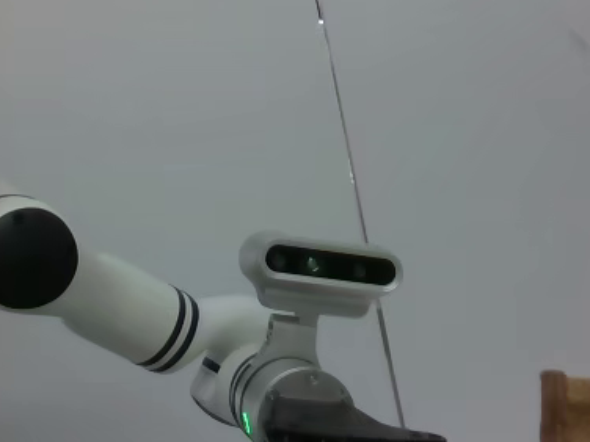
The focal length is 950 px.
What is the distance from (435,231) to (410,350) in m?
0.111

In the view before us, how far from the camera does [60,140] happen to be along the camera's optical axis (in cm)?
83.6

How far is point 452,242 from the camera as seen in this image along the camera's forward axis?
88.0cm

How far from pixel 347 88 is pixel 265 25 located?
0.094 m

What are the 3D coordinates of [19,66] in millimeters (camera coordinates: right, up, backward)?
(-243, 137, -832)

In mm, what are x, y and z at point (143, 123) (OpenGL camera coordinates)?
(-136, 88, -844)

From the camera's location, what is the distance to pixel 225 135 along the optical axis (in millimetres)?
853

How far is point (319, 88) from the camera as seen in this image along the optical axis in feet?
2.832

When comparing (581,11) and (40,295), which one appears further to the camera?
(581,11)

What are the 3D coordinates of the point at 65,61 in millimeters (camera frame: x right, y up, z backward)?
(-204, 142, -836)

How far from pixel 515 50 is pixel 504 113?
0.196 ft

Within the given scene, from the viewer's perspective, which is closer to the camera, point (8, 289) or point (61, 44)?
point (8, 289)

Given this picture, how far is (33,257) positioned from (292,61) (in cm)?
40.3

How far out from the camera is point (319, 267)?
1.848 ft

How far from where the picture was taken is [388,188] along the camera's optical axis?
873mm

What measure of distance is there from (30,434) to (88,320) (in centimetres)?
31.5

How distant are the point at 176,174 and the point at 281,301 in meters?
0.309

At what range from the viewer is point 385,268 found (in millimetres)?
574

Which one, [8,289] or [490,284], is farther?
[490,284]

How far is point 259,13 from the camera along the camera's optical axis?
2.812 ft

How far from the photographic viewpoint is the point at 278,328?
580 mm
